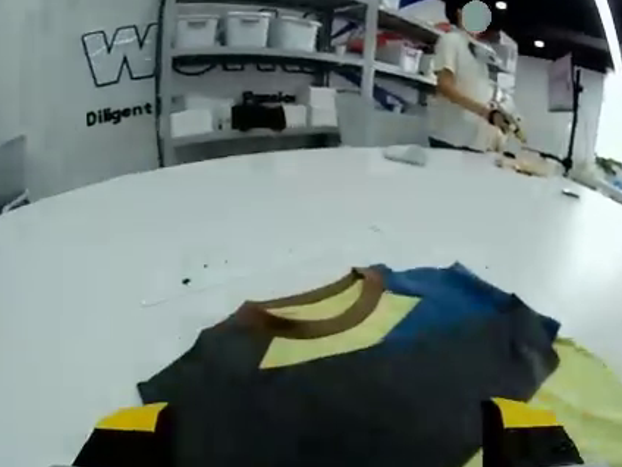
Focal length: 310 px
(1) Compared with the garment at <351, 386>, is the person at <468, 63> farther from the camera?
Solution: yes
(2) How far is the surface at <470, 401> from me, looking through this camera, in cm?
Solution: Close to 16.8 cm.
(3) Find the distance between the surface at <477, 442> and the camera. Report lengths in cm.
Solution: 13.8 cm or so.
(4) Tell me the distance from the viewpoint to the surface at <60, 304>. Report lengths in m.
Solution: The surface at <60, 304> sits about 0.249 m away.
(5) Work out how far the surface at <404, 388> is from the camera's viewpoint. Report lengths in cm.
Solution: Depth: 18.3 cm.
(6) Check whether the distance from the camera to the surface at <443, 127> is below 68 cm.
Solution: no
